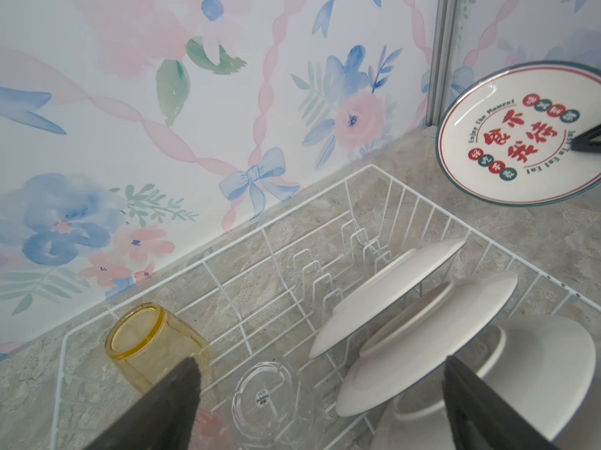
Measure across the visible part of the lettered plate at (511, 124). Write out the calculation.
Actual size ≈ 19.0 cm
Opposite edges: (520, 205), (543, 61)
Size in the image = √((543 − 520)² + (205 − 61)²) = 146 px
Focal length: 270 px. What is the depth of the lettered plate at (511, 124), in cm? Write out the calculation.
Depth = focal length × actual size / size in the image = 270 × 19.0 / 146 = 35.1 cm
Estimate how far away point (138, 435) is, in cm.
6.4
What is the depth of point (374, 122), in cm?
65.1
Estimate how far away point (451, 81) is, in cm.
66.6
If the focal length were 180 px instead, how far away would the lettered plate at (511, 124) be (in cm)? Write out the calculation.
Depth = focal length × actual size / size in the image = 180 × 19.0 / 146 = 23.4 cm
